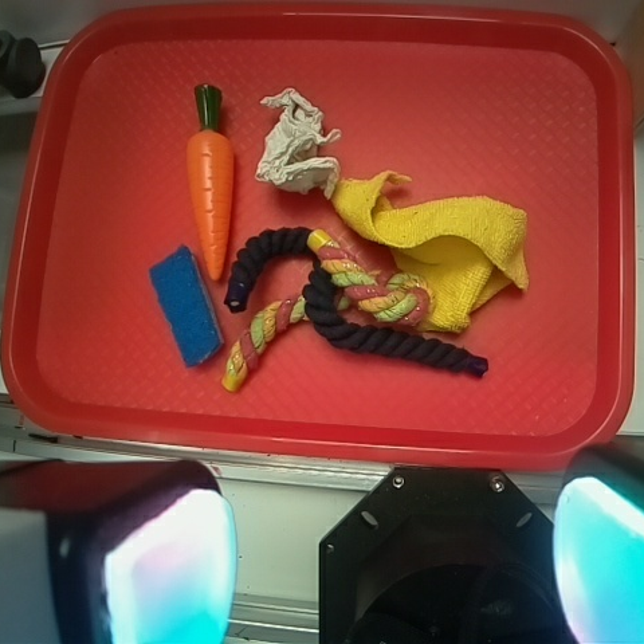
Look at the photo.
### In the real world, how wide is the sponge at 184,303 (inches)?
1.3

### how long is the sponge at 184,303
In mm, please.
74

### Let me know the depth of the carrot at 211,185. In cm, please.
28.7

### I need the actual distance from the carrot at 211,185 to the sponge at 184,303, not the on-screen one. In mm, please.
80

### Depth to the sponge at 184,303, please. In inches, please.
11.3

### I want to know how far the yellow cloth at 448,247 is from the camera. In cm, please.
26.3

